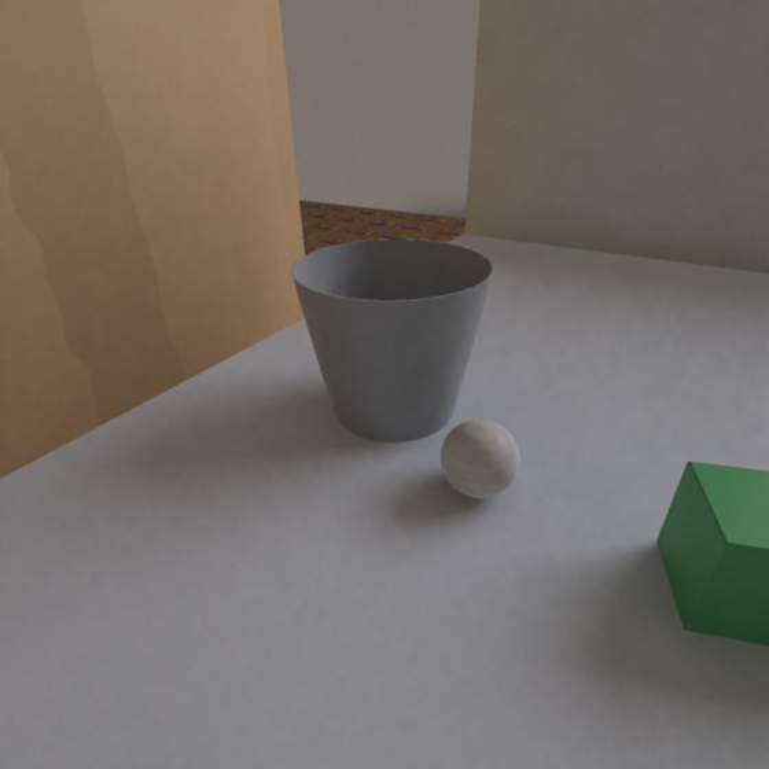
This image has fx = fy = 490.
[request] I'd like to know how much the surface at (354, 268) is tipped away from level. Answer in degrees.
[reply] 81
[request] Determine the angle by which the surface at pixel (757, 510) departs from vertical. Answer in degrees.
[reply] 90
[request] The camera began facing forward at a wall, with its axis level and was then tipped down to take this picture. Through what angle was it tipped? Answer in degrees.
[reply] 31
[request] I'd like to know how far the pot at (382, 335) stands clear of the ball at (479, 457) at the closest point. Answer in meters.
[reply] 0.028
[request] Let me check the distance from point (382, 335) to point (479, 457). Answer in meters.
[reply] 0.082
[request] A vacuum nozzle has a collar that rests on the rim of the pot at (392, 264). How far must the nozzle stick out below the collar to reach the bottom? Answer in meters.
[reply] 0.097
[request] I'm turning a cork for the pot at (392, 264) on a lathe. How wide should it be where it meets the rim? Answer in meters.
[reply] 0.121
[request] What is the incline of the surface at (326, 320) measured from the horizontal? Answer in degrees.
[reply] 81
